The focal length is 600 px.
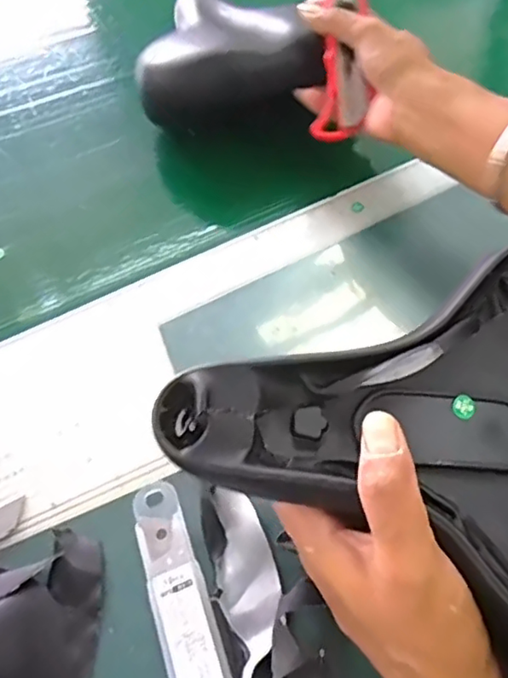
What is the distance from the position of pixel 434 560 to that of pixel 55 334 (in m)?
0.269

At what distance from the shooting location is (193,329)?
388mm

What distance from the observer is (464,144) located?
331 mm

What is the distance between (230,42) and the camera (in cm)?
43.8

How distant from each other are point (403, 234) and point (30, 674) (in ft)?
1.088

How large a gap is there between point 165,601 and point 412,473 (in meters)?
0.138

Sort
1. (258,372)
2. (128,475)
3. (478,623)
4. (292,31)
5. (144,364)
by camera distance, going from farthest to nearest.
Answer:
(292,31), (144,364), (128,475), (258,372), (478,623)

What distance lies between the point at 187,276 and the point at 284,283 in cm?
6.6

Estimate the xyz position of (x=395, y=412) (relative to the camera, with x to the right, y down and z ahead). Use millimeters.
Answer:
(60, 31, 254)

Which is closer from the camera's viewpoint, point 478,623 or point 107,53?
point 478,623

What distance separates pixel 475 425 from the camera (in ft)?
0.835

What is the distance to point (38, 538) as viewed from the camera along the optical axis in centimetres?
31.9

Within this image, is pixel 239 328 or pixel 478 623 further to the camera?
pixel 239 328

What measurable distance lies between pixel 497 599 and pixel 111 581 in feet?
0.593

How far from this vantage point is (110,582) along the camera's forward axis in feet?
1.011

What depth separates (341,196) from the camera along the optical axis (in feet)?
1.433

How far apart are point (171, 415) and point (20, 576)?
0.117 meters

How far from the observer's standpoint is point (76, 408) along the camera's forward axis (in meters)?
0.362

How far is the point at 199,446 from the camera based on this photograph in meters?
0.250

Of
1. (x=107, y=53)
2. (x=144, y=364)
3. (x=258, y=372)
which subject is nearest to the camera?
(x=258, y=372)

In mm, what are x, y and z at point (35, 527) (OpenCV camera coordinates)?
(-109, 94, 324)

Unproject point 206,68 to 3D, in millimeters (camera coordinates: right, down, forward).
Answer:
(-36, -203, 433)

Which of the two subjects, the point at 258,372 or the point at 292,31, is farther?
the point at 292,31
